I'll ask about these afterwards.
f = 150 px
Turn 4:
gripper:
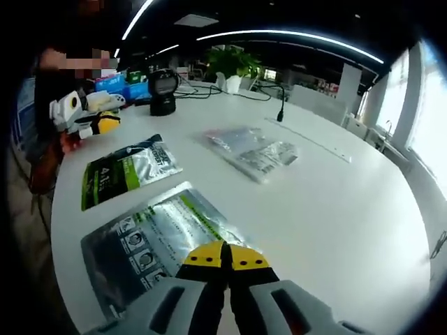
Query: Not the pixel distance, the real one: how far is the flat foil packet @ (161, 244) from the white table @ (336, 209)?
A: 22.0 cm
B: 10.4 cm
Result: A
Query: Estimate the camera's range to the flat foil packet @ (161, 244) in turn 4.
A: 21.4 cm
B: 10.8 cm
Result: B
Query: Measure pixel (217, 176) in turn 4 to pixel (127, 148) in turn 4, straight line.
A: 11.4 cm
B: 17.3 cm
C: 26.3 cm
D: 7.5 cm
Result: B
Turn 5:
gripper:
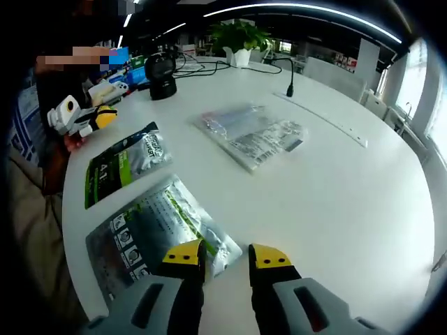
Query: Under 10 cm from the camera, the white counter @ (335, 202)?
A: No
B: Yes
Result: A
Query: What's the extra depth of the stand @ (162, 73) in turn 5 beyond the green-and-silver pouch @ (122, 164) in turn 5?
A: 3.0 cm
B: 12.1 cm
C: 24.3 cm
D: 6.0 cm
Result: B
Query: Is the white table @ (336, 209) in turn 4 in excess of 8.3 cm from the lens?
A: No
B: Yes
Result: B
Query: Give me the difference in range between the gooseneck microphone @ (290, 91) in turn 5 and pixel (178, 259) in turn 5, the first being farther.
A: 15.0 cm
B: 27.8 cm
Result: B
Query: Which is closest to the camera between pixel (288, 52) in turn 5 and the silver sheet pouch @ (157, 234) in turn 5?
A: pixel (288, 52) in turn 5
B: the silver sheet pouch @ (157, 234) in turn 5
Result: B
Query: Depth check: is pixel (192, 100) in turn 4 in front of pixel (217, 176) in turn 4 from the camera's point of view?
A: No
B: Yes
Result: A
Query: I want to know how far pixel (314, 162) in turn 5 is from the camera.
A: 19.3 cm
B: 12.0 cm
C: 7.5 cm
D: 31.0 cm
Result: A
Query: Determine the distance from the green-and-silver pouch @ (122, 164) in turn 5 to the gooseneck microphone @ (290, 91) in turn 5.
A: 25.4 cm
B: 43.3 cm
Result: B
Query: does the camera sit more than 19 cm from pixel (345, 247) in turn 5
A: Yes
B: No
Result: B
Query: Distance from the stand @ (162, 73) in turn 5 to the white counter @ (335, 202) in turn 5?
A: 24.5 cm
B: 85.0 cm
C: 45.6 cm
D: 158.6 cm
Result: C
